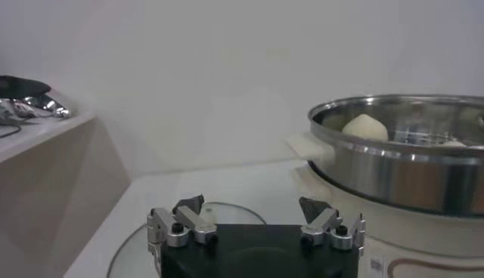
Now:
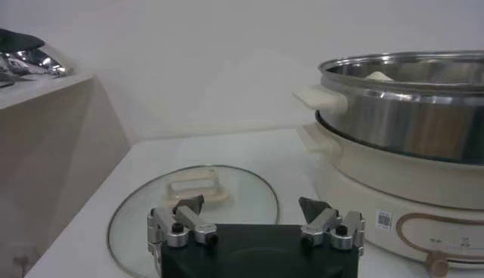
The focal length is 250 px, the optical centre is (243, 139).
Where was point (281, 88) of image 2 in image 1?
[276, 123]
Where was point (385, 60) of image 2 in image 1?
[370, 102]
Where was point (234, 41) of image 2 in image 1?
[230, 81]
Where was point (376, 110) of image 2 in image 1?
[361, 163]
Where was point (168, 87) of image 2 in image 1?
[167, 124]
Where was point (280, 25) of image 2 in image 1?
[273, 65]
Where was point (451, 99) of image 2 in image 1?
[428, 157]
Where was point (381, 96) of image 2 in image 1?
[364, 150]
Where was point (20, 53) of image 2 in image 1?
[26, 98]
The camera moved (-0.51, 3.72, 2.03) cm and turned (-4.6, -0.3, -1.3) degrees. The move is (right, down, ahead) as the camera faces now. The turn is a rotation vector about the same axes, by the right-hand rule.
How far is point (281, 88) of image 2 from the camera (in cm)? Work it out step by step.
In image 1: (276, 123)
Lens distortion: small
Without the rotation = (276, 123) rotated by (4.6, 0.3, 1.3) degrees = (278, 103)
Parallax in y = 103 - 88 = 15 px
Pixels from centre = 103 - 139 = -36 px
Depth = (focal length * move down - pixels from centre * move ahead) / parallax = (250 * 3.72 - (-36) * 2.03) / 15 = (930 - (-73.08)) / 15 = 1003.08 / 15 = 66.9 cm
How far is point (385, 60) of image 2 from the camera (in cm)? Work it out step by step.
In image 1: (370, 102)
Lens distortion: small
Without the rotation = (370, 102) rotated by (4.6, 0.3, 1.3) degrees = (375, 84)
Parallax in y = 84 - 60 = 24 px
Pixels from centre = 84 - 139 = -55 px
Depth = (focal length * move down - pixels from centre * move ahead) / parallax = (250 * 3.72 - (-55) * 2.03) / 24 = (930 - (-111.65)) / 24 = 1041.65 / 24 = 43.4 cm
